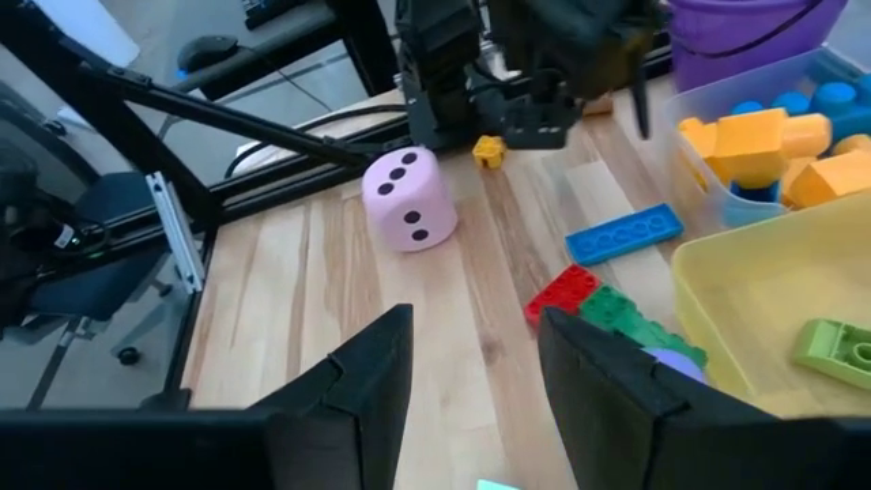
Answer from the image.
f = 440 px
<question>Would a small rightward step of the gripper, as seen by the wrist camera, shrink its side-to-side gap to the green block at column 833, row 346?</question>
<answer>Yes</answer>
<question>When a scanner sweeps this picture from top to bottom, does it reach the small yellow block at column 487, row 151 later than the blue block at column 648, row 226?</question>
<answer>No</answer>
<question>If you index the photo as a matrix with rows counted from the top, does the green block at column 833, row 346 sit in an earlier row than the blue block at column 648, row 226?</question>
<answer>No</answer>
<question>Suppose a haze effect is added that grows stronger toward the bottom of the picture; which of the red block at column 576, row 283 or the pink die at column 406, row 196 looks hazier?</question>
<answer>The red block</answer>
<question>If a line-scan sensor read this frame column by column starting from the left edge, which would it capture first, the green block at column 833, row 346 or the pink die at column 406, row 196?</question>
<answer>The pink die</answer>
<question>Which way should the red block at column 576, row 283 slide to reach the farther side edge of the photo, right or left?</question>
<answer>Left</answer>
